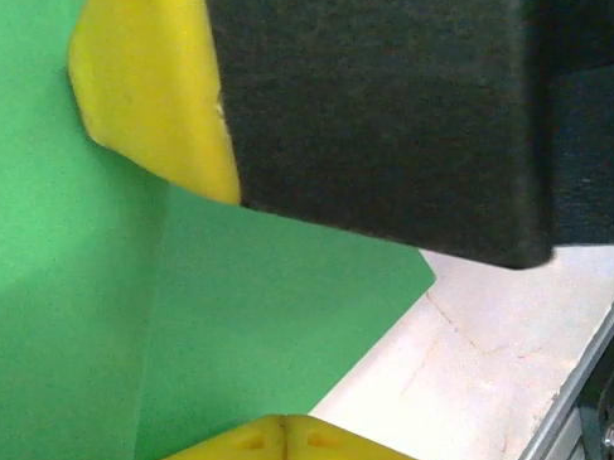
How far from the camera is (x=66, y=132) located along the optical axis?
0.080 m

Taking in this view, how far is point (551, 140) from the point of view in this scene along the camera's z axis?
0.053 m

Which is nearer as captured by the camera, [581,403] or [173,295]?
[173,295]

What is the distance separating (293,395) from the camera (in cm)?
12.0

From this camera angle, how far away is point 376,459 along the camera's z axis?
0.234 feet

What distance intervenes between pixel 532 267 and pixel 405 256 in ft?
0.301

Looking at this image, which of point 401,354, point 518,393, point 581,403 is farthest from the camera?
point 581,403

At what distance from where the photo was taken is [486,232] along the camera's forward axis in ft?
0.172

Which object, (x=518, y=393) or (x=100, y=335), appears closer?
(x=100, y=335)

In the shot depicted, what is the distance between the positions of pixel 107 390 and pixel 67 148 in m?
0.044

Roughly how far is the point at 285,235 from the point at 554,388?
0.194 meters

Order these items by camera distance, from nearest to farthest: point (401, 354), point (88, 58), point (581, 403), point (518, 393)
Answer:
point (88, 58)
point (401, 354)
point (518, 393)
point (581, 403)

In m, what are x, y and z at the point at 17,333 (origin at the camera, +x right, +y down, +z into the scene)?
(-0.047, 0.017, 0.076)

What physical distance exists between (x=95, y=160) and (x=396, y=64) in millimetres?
57

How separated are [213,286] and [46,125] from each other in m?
0.044

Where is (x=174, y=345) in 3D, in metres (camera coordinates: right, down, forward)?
(-0.027, 0.023, 0.097)

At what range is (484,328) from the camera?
7.33 inches

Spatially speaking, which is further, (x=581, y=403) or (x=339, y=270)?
(x=581, y=403)

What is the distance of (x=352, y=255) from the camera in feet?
0.426

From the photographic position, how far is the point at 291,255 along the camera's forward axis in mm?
116

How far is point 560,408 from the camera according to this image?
0.828ft

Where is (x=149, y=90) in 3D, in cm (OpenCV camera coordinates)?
(-1.9, -1.7, 6.0)

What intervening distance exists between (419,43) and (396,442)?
0.453 ft
